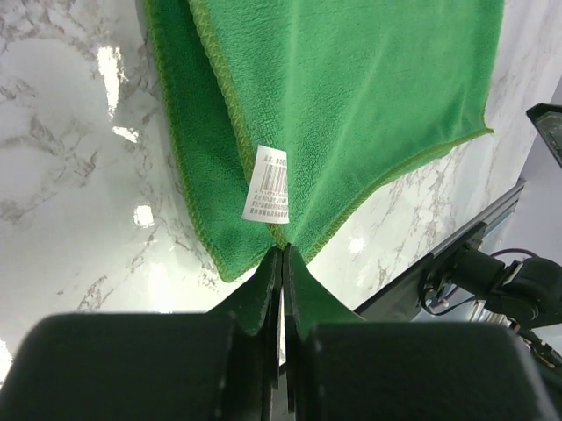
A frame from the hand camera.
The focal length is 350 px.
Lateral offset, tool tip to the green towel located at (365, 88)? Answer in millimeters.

51 millimeters right.

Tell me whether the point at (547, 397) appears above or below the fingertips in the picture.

Below.

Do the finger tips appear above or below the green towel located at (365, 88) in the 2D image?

Below.

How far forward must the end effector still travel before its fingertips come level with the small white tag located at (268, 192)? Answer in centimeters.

1.2 centimeters.

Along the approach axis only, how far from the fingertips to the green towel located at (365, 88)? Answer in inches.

4.4 inches.

